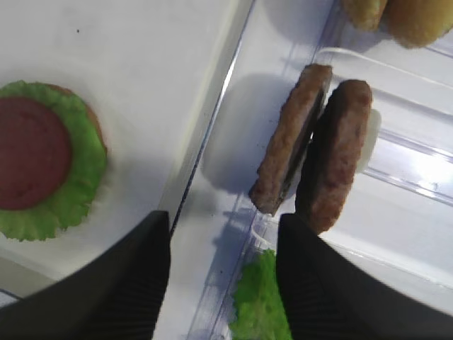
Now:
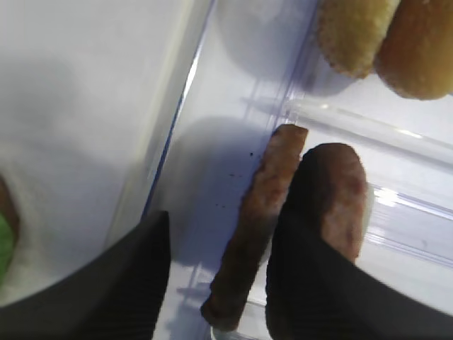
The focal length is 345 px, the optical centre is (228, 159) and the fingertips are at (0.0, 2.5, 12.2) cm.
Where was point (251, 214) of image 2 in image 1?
[288, 114]
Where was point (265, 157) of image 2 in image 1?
[299, 80]
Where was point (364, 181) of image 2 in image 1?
[370, 98]
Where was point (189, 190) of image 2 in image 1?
[235, 134]
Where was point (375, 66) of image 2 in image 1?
[385, 25]
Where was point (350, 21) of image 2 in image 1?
out of view
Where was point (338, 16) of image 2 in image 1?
out of view
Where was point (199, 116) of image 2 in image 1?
[246, 73]
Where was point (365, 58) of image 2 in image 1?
[373, 9]
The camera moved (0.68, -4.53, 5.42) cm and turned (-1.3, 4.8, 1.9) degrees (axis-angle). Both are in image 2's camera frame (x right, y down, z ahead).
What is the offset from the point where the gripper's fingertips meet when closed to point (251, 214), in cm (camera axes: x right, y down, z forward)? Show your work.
Same point in image 1: (288, 114)
Lens distortion: small
Corrected for the turn = (288, 114) rotated by (1.3, -4.8, -1.9) degrees = (257, 105)
Shift in y = 105 - 214 = -109 px
Pixels from centre = 105 - 159 = -54 px
Depth = (focal length * move down - pixels from centre * move ahead) / shift = (345 * (-4.53) - (-54) * 5.42) / (-109) = (-1562.85 - (-292.68)) / (-109) = -1270.17 / (-109) = 11.7 cm
Right of the camera = (x - centre x) * depth / focal length = (251 - 228) * 11.7 / 345 = 0.8 cm
Down from the camera = (y - centre y) * depth / focal length = (214 - 159) * 11.7 / 345 = 1.9 cm
Offset = (right, down, depth) - fingertips = (0.8, 1.9, 11.7) - (0.0, 2.5, 12.2) = (0.8, -0.6, -0.5) cm
Between the fingers? yes
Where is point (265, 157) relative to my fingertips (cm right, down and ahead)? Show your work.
Same point in image 1: (299, 80)
Lens distortion: small
Corrected for the turn = (299, 80) rotated by (1.3, -4.8, -1.9) degrees = (267, 71)
Shift in y = 71 - 157 = -86 px
Pixels from centre = 71 - 159 = -88 px
Depth = (focal length * move down - pixels from centre * move ahead) / shift = (345 * (-4.53) - (-88) * 5.42) / (-86) = (-1562.85 - (-476.96)) / (-86) = -1085.89 / (-86) = 12.6 cm
Right of the camera = (x - centre x) * depth / focal length = (265 - 228) * 12.6 / 345 = 1.4 cm
Down from the camera = (y - centre y) * depth / focal length = (157 - 159) * 12.6 / 345 = -0.1 cm
Offset = (right, down, depth) - fingertips = (1.4, -0.1, 12.6) - (0.0, 2.5, 12.2) = (1.4, -2.6, 0.4) cm
Between the fingers? no
